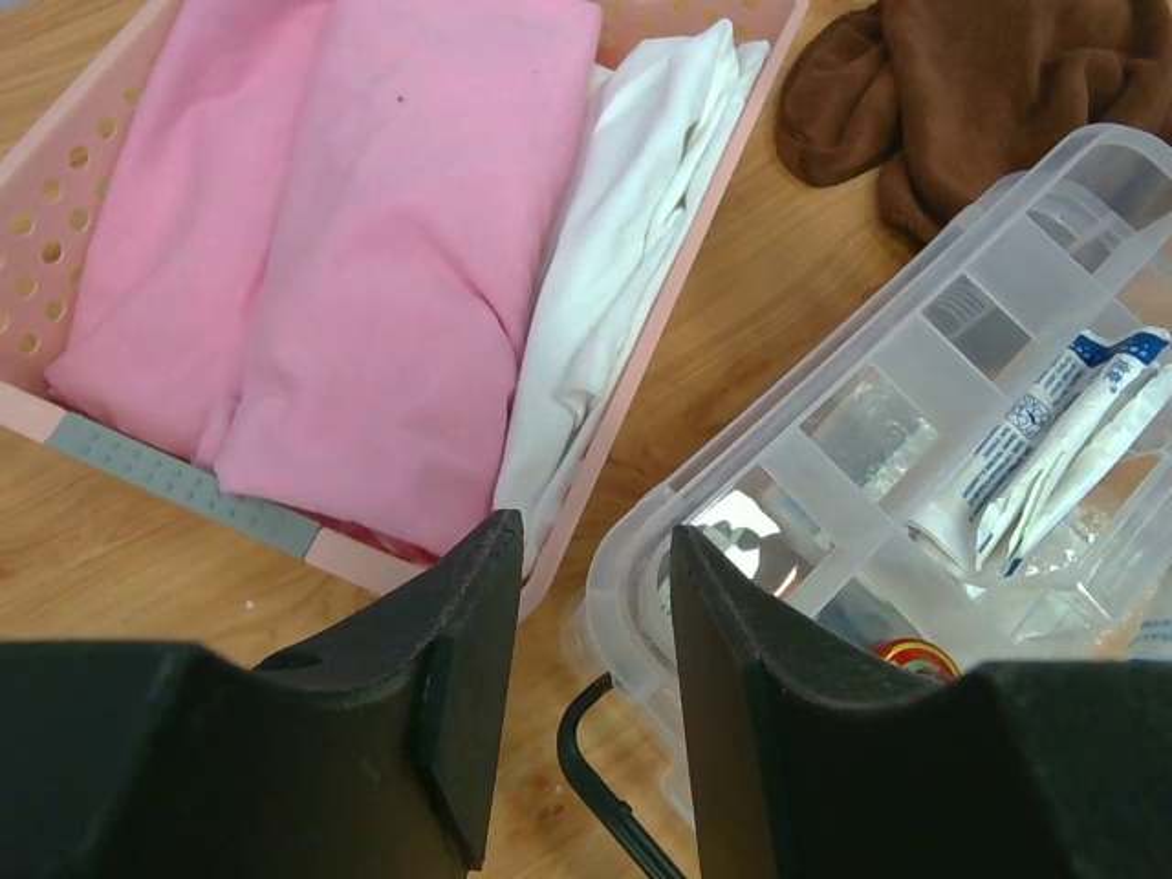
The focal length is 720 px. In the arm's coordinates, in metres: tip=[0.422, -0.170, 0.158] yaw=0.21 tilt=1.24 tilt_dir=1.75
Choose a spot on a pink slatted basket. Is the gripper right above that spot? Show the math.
Pink slatted basket: pixel (55, 174)
Where the gripper would land: (582, 561)
Gap right in the image ~ -0.176 m
Gap up in the image ~ 0.127 m
Image right, in the arm's axes = (cos(yaw), sin(yaw)) = (cos(0.21), sin(0.21)) = (0.978, 0.208)
Image up, in the arm's axes = (-sin(yaw), cos(yaw)) = (-0.208, 0.978)
Move = gap right * image right + gap up * image up = -0.176 * (0.978, 0.208) + 0.127 * (-0.208, 0.978) = (-0.199, 0.088) m
New position = tip + move = (0.422, -0.170) + (-0.199, 0.088) = (0.223, -0.082) m
Length of the move = sqrt((-0.199)**2 + 0.088**2) = 0.218 m
Lined up (within 0.02 m)? 0.218 >= 0.02, so no
